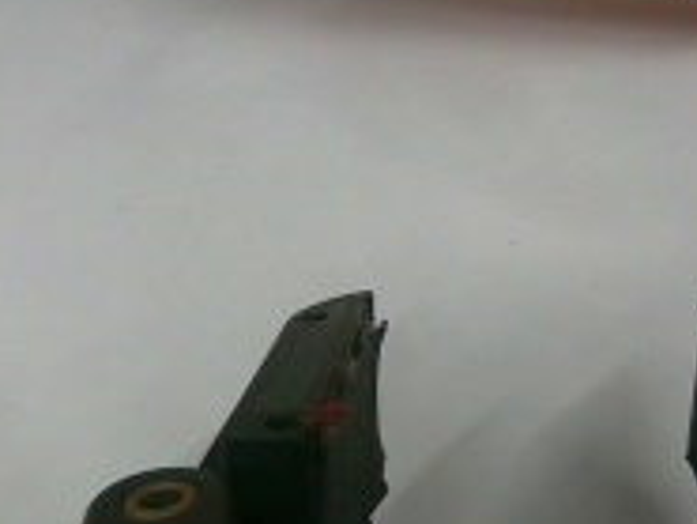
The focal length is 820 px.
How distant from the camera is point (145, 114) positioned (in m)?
0.170

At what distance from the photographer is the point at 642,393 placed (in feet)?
0.398

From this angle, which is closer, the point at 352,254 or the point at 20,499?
the point at 20,499

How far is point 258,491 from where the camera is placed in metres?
0.070

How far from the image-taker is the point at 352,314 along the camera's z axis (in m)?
0.094

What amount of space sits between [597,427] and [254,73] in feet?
0.330

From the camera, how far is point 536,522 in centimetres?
11.1

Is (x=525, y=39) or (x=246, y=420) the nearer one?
(x=246, y=420)

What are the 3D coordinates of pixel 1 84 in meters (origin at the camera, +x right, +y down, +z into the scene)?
(-0.068, -0.035, 0.179)

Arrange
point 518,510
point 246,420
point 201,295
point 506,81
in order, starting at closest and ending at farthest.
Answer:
1. point 246,420
2. point 518,510
3. point 201,295
4. point 506,81

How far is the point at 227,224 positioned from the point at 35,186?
0.123 ft

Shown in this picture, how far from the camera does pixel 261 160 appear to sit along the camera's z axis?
15.9cm

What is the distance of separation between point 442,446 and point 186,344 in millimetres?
45

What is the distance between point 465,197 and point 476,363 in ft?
0.114

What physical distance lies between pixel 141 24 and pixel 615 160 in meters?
0.105

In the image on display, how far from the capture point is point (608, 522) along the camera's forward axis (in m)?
0.110

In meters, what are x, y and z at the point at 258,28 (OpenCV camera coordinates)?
(-0.018, -0.049, 0.183)

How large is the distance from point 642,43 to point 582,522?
106mm

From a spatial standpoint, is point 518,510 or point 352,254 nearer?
point 518,510

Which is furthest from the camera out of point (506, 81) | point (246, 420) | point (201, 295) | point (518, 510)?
point (506, 81)

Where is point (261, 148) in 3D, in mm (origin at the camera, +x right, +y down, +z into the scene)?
(-16, -21, 161)

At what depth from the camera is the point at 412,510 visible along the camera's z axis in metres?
0.115

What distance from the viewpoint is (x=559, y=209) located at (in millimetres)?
145
